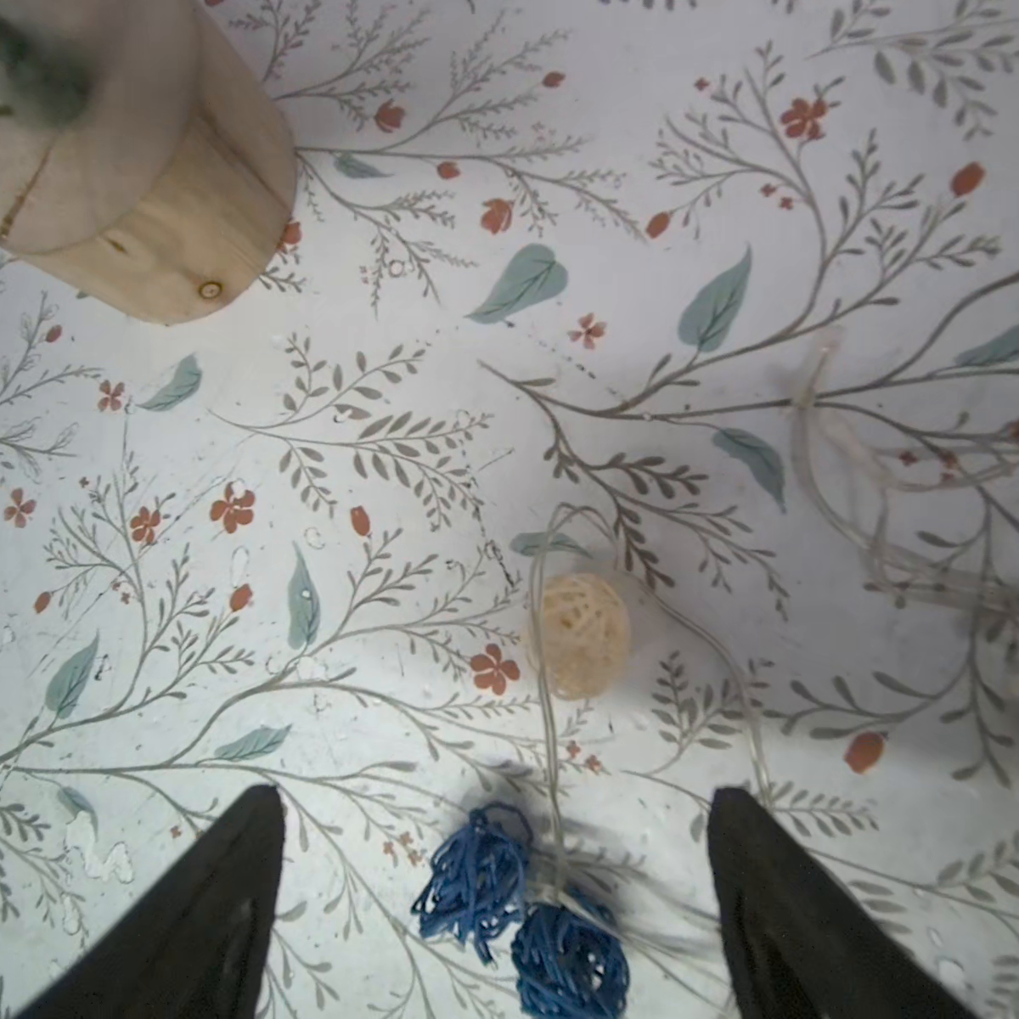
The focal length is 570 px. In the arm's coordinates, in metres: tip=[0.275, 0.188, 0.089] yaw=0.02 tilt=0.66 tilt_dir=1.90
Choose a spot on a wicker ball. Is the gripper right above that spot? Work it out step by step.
Wicker ball: at (580, 617)
Spot straight below the gripper: (560, 725)
Error right in the picture ~ 0.007 m
Error up in the picture ~ 0.029 m
Picture right, in the arm's axes = (cos(yaw), sin(yaw)) = (cos(0.02), sin(0.02)) = (1.000, 0.020)
Picture up, in the arm's axes = (-sin(yaw), cos(yaw)) = (-0.020, 1.000)
Move = error right * picture right + error up * picture up = 0.007 * (1.000, 0.020) + 0.029 * (-0.020, 1.000) = (0.006, 0.029) m
New position = tip + move = (0.275, 0.188) + (0.006, 0.029) = (0.281, 0.217) m
Distance to move = sqrt(0.006**2 + 0.029**2) = 0.030 m
Lined up (within 0.02 m)? 0.030 >= 0.02, so no
